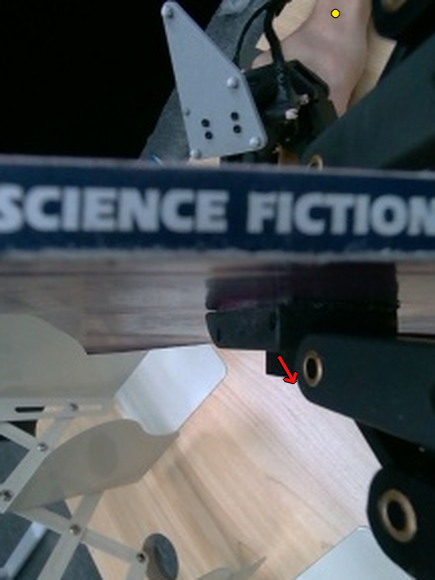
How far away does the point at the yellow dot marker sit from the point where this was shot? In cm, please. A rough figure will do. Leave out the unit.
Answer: 33
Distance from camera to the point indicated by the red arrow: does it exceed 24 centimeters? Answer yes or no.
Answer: Yes.
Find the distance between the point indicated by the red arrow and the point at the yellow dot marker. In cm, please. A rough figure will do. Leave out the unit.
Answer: 27
